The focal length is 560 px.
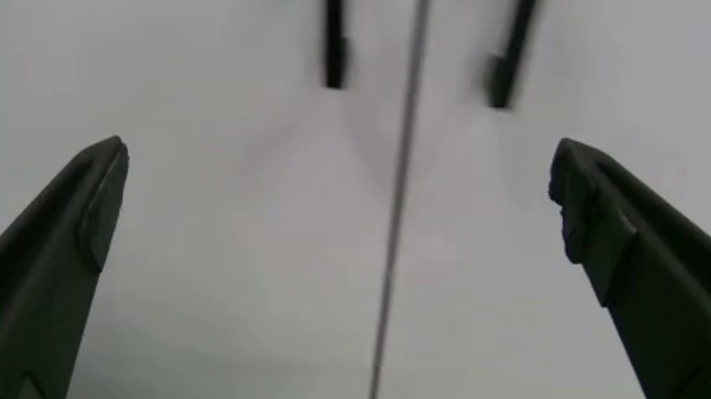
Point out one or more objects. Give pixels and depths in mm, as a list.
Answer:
- white cabinet doors (427, 116): 286 mm

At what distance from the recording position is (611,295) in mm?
107

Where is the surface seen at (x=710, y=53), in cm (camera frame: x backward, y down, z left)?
(-25.0, -6.3, -15.2)

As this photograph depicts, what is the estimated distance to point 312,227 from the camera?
35.1 centimetres

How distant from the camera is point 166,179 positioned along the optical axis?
1.103 ft

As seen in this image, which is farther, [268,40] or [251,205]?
[251,205]

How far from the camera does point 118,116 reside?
0.305m

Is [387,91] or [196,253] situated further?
[196,253]

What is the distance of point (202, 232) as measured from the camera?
0.367 meters

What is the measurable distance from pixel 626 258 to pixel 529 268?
0.866 ft

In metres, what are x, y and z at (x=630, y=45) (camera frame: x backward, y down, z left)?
(-0.250, -0.068, -0.119)

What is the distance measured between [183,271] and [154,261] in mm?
22

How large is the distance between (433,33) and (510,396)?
1.050 feet

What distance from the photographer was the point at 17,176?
34.9 centimetres

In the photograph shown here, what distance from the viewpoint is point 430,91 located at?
0.275m

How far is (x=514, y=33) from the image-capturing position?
22.8 cm

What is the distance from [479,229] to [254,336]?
0.684ft

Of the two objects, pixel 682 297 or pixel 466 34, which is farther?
pixel 466 34
